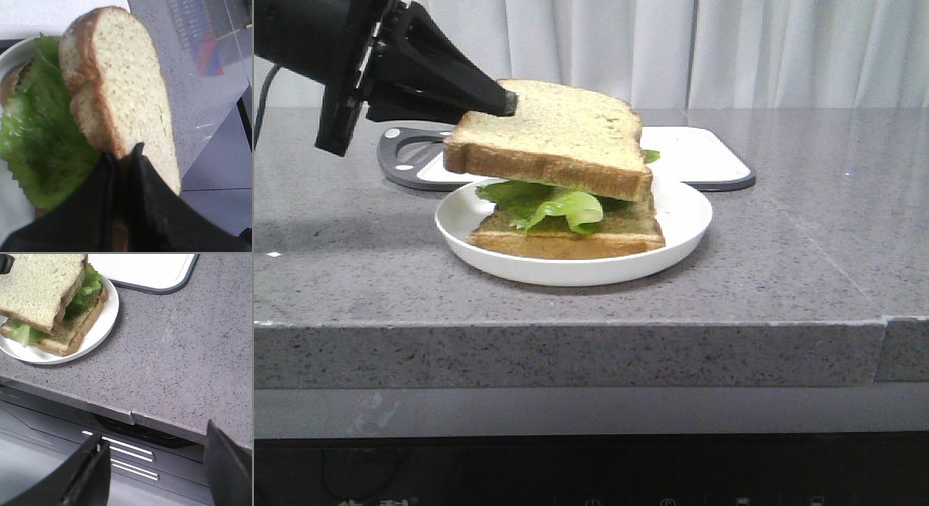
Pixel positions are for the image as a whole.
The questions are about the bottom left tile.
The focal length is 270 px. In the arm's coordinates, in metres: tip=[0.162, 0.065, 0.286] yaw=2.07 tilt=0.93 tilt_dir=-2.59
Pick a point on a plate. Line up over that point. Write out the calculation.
Plate: at (100, 322)
Where the gripper would land: (171, 505)
Error right in the image ≈ -0.090 m
Error up in the image ≈ 0.240 m
Image right, in the arm's axes = (cos(yaw), sin(yaw)) = (cos(2.07), sin(2.07)) = (-0.479, 0.878)
Image up, in the arm's axes = (-sin(yaw), cos(yaw)) = (-0.878, -0.479)
Move = error right × image right + error up × image up = -0.090 × (-0.479, 0.878) + 0.240 × (-0.878, -0.479) = (-0.168, -0.194) m
Target = tip + move = (0.162, 0.065) + (-0.168, -0.194) = (-0.006, -0.129) m
Distance to move = √((-0.168)² + (-0.194)²) = 0.257 m
Already lined up (within 0.02 m)? 0.257 ≥ 0.02, so no
